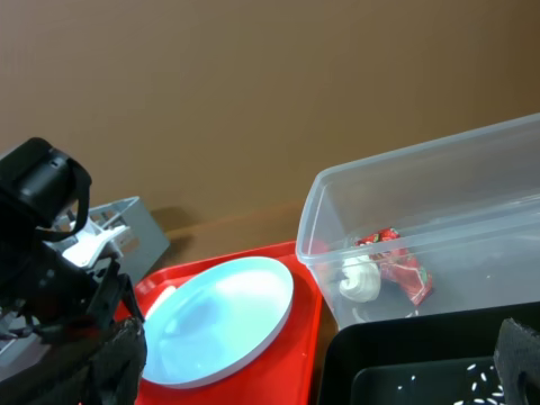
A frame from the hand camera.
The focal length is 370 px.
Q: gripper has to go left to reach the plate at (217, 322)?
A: Yes.
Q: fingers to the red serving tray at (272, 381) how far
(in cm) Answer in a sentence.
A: The distance from the fingertips to the red serving tray is 25 centimetres.
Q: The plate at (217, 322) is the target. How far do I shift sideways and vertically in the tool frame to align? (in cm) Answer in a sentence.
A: The sideways and vertical offset from the gripper's axis to the plate at (217, 322) is 12 centimetres to the left and 22 centimetres down.
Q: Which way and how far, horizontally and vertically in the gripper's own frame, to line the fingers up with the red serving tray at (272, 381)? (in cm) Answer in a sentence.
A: To center the red serving tray at (272, 381) on the tool axis, the gripper moves 4 centimetres to the left and 20 centimetres down.
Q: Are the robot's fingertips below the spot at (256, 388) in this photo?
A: No.
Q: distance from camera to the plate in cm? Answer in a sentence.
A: From where the picture was taken, the plate is about 41 centimetres away.
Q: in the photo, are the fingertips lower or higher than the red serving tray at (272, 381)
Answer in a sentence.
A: In the photo, the fingertips appear higher than the red serving tray at (272, 381).
